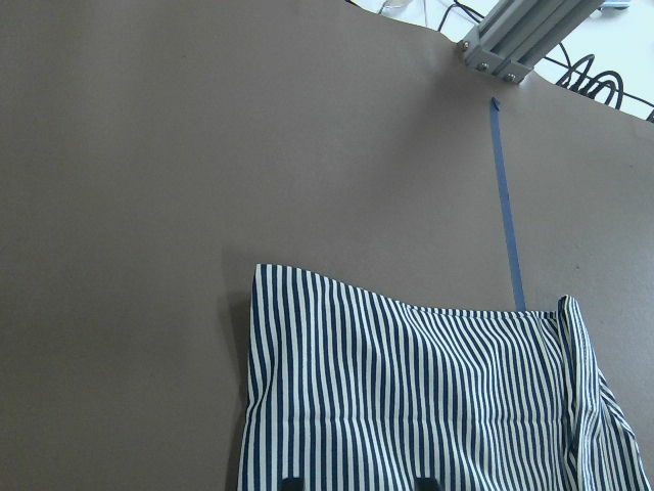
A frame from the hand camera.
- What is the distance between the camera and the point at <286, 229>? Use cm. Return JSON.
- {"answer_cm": 31.6}
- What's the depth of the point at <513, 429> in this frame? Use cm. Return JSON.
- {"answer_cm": 32.2}
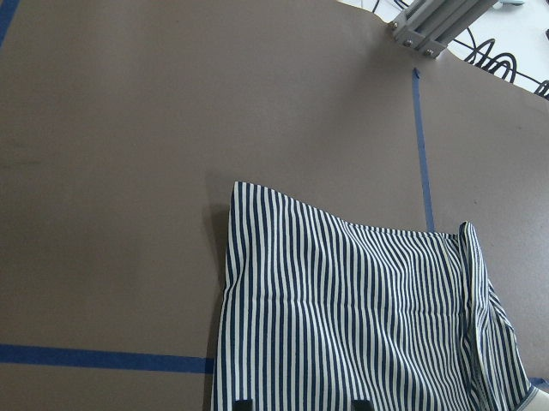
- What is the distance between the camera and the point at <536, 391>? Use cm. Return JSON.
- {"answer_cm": 37.1}
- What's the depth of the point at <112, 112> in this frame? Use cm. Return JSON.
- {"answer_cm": 30.2}
